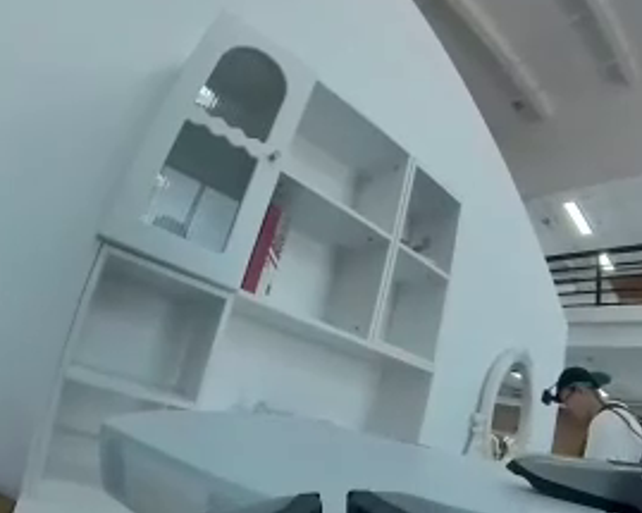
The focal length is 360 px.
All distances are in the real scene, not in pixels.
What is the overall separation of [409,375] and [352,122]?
849mm

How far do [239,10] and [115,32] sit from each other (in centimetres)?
46.1

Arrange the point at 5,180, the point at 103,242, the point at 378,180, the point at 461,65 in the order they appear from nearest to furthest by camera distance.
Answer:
the point at 103,242
the point at 5,180
the point at 378,180
the point at 461,65

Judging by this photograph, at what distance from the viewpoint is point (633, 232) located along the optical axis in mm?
4299

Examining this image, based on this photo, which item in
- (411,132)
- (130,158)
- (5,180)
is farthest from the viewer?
(411,132)

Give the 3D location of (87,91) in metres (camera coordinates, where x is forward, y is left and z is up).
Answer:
(0.885, 0.634, 0.476)

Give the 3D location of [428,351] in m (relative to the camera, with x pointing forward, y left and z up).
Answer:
(1.124, -0.355, -0.307)

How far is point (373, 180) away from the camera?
1298 mm

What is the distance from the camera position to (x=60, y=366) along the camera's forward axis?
1.813 ft

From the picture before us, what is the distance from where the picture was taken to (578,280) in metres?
4.036

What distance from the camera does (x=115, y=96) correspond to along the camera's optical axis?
0.929m

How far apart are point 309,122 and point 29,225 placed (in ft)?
2.801

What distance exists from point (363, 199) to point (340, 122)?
28.2 cm

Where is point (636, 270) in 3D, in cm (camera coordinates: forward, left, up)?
(373.5, -396.2, -1.7)

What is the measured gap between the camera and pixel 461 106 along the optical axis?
6.455 ft

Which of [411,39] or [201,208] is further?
[411,39]

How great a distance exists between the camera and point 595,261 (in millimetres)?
4111

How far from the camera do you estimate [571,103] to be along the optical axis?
452.2 centimetres

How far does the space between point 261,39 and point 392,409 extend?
1.199 m

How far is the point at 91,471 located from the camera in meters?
0.672

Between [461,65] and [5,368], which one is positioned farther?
[461,65]

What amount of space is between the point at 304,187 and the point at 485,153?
152.7 centimetres
